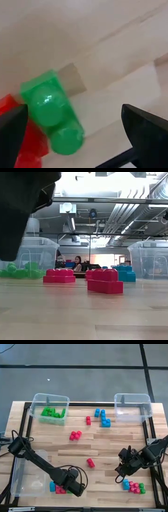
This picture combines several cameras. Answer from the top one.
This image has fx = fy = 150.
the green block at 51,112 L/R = left
